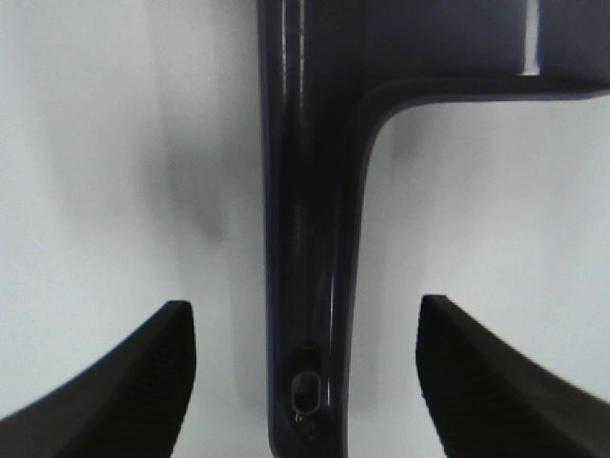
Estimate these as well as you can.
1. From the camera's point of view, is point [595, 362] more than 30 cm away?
No.
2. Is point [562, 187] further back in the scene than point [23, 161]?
Yes.
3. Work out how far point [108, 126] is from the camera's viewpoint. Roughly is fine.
15 cm.
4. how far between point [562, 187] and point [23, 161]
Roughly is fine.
19 cm.
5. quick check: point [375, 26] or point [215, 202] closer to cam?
Point [375, 26].
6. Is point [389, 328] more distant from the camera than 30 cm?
No.
